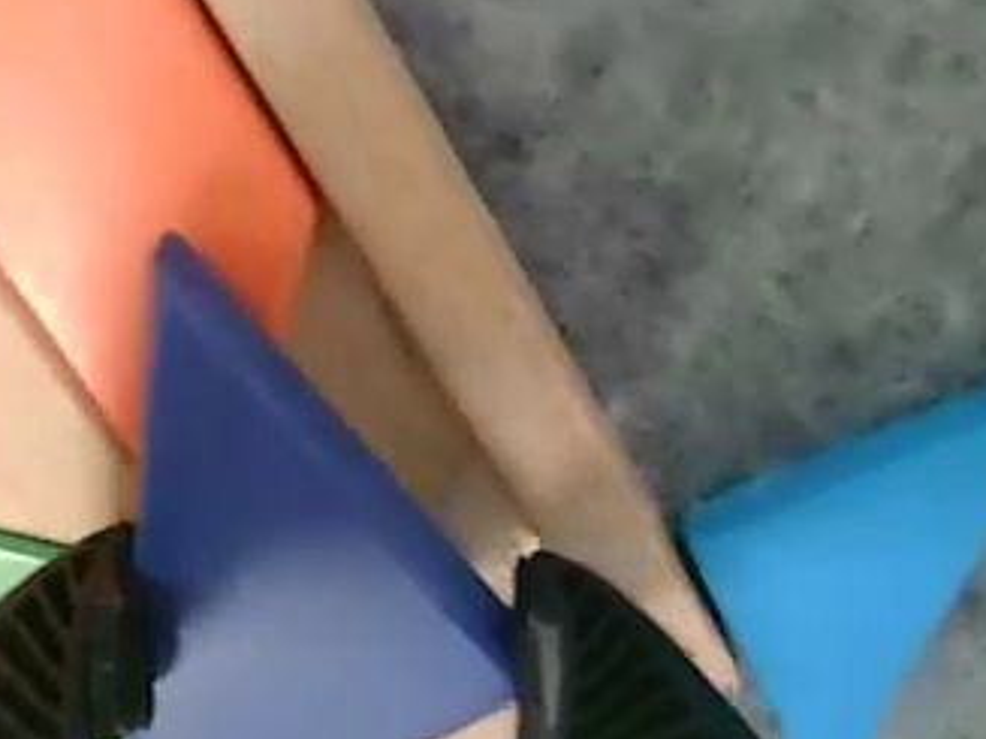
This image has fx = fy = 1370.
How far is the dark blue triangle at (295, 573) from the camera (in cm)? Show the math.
Real size ≈ 2.9 cm
Edges: (141, 568), (479, 579)
Size in pixels = √((479 - 141)² + (579 - 568)²) = 338 px
Distance = focal length × real size / size in pixels = 1370 × 2.9 / 338 = 11.8 cm
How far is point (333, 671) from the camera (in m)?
0.117
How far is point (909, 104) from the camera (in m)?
0.117
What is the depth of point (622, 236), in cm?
12.3
